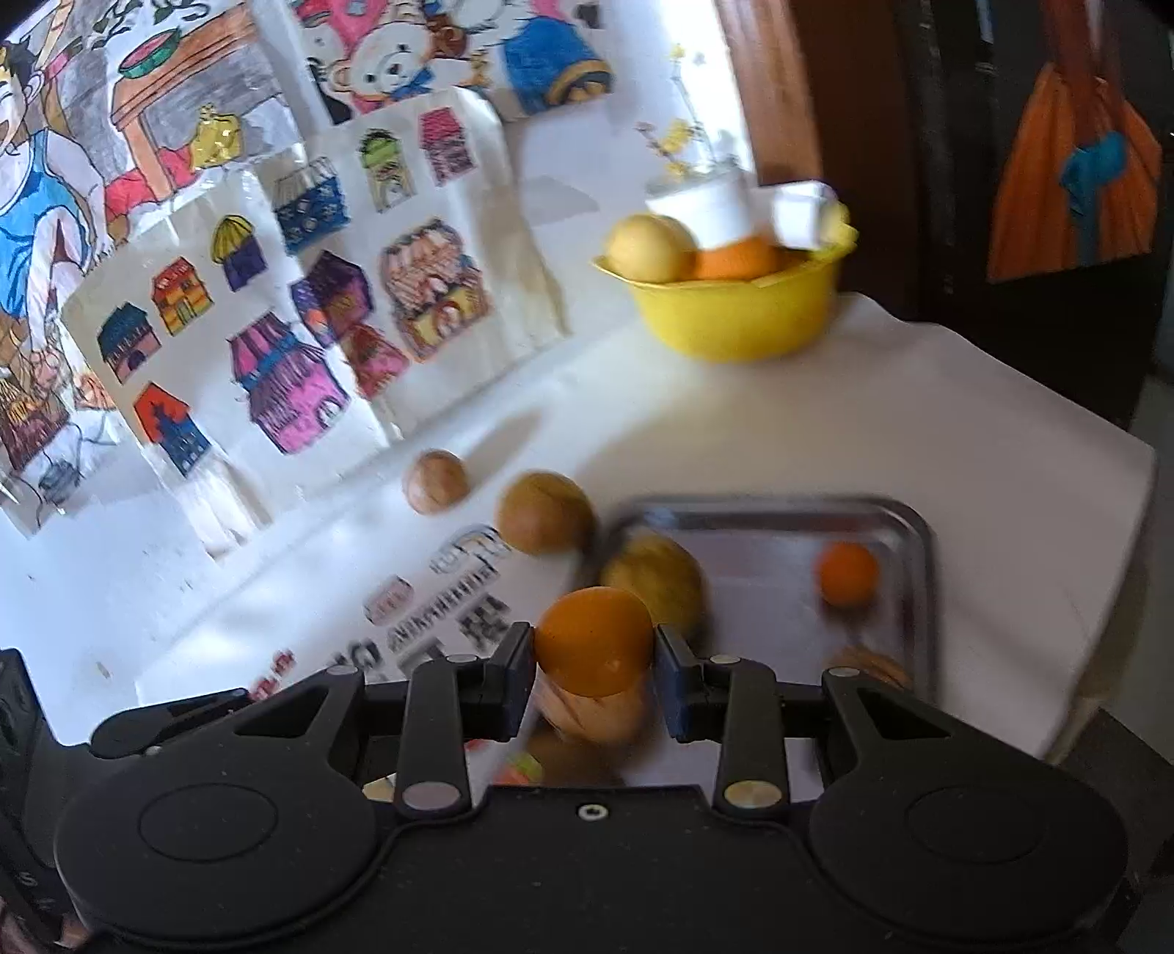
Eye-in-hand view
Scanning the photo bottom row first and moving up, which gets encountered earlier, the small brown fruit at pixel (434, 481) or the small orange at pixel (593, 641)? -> The small orange.
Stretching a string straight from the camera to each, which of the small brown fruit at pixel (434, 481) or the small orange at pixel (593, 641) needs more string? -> The small brown fruit.
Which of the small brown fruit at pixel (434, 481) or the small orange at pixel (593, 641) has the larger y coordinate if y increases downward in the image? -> The small orange.
